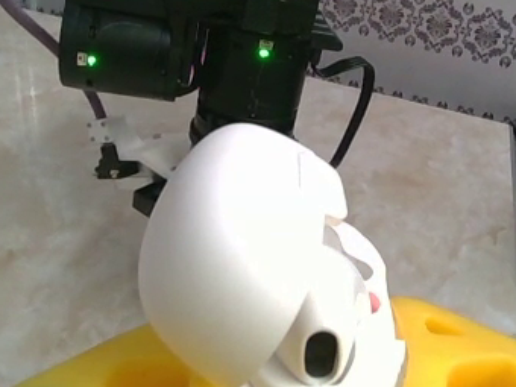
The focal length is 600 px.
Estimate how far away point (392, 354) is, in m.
0.066
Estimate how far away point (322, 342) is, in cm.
6.2
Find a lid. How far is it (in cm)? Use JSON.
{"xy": [235, 225], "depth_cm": 6.1}
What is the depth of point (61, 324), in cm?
37.6
